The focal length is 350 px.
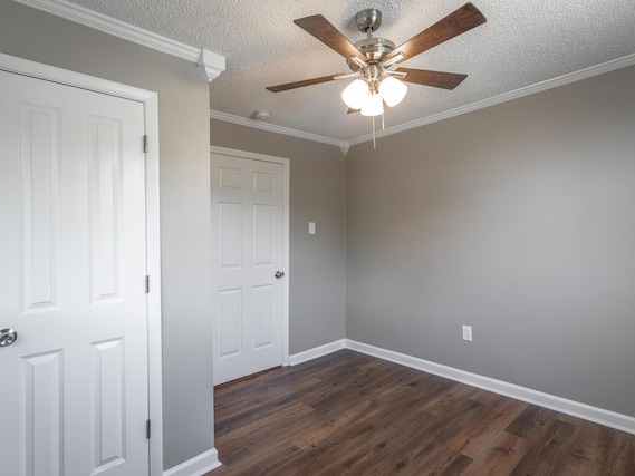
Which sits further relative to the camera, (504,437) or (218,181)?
(218,181)

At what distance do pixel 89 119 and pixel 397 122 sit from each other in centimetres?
252

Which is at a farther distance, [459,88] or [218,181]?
[218,181]

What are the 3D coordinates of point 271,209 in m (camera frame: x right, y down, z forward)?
(-0.44, -0.28, 3.38)

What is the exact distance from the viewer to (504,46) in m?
1.94

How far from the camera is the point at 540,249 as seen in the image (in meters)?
2.54

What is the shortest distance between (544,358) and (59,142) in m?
3.25

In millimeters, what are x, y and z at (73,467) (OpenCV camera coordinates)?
(-1104, 1039, 1580)

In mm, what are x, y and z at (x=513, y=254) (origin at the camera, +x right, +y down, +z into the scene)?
(1527, 130, 2678)

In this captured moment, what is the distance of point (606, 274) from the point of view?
225 centimetres

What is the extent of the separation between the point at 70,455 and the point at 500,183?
3151 millimetres

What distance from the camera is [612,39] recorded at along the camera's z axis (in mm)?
1900

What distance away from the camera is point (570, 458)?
6.45 feet

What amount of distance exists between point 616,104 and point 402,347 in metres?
2.54

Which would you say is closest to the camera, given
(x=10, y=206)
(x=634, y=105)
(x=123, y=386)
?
(x=10, y=206)

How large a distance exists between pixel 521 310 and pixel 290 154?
2.47m

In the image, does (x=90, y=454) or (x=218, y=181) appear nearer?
(x=90, y=454)

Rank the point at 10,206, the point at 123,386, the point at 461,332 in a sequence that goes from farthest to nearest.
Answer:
the point at 461,332 > the point at 123,386 > the point at 10,206

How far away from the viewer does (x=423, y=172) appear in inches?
128

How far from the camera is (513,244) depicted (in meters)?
2.68

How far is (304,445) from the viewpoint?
215cm

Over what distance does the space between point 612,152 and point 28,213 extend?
10.7 ft

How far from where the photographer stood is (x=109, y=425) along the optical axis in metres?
1.67
